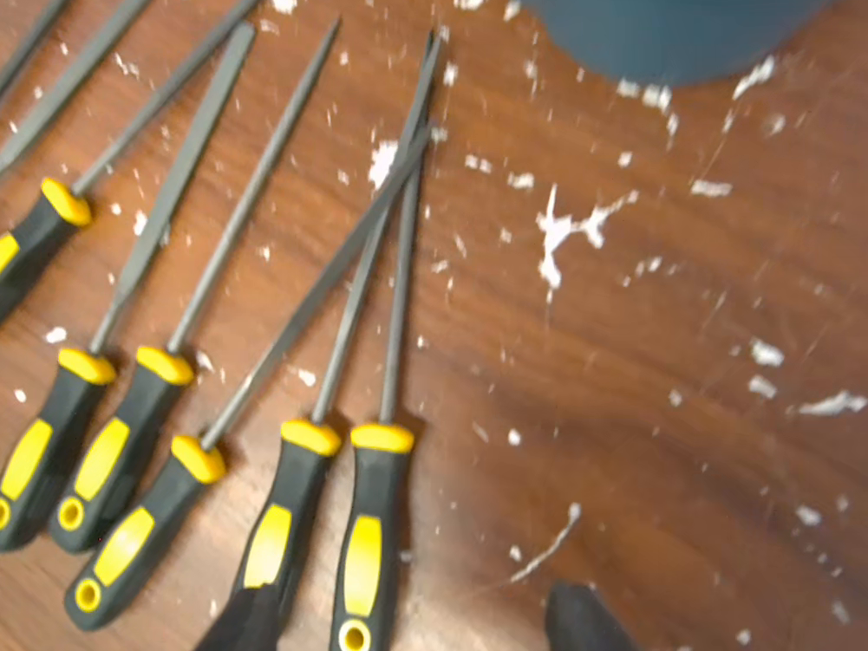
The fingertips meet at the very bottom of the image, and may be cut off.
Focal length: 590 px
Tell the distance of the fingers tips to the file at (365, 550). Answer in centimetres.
It's 6.5 centimetres.
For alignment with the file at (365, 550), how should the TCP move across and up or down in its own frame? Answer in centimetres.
Move the gripper 0.8 centimetres to the left and 4.1 centimetres down.
